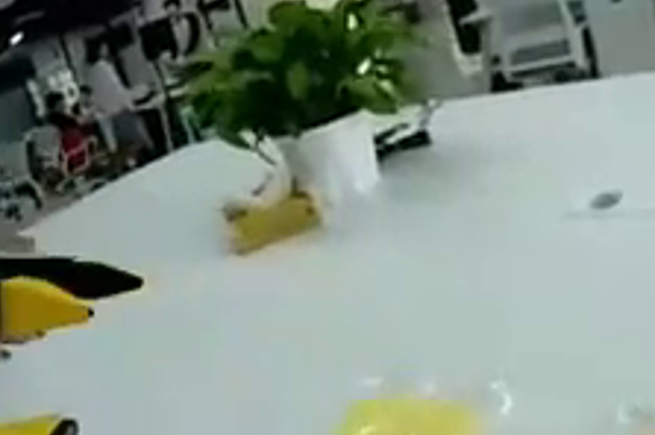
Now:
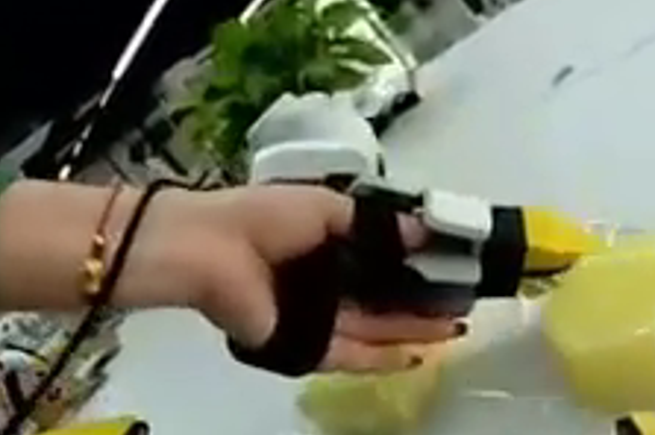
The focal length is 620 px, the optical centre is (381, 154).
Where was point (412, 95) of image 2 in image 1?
[422, 135]
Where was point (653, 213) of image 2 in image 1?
out of view
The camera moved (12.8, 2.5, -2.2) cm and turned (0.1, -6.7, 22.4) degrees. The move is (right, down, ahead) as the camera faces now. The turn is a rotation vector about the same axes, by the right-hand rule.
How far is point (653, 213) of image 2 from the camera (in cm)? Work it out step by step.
In image 1: out of view, so can't triangulate
Estimated depth ≈ 33.8 cm
